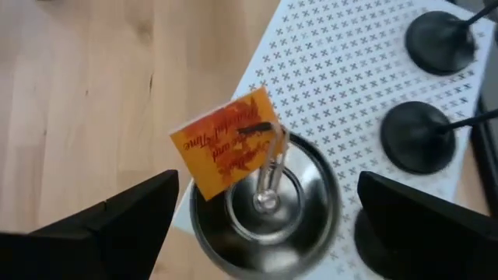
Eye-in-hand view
The estimated depth of the silver lid near x=261, y=197 from the camera is 20.1 cm.
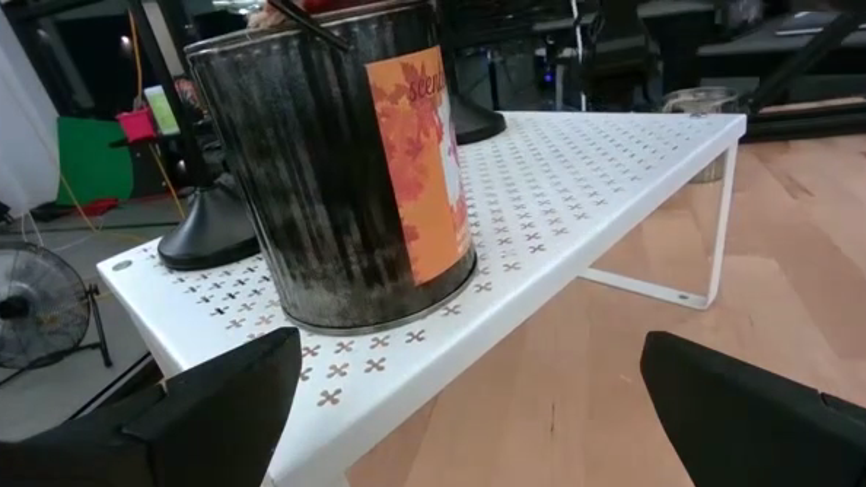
The estimated depth of the orange-labelled can near x=356, y=161 from the camera is 12.6 cm.
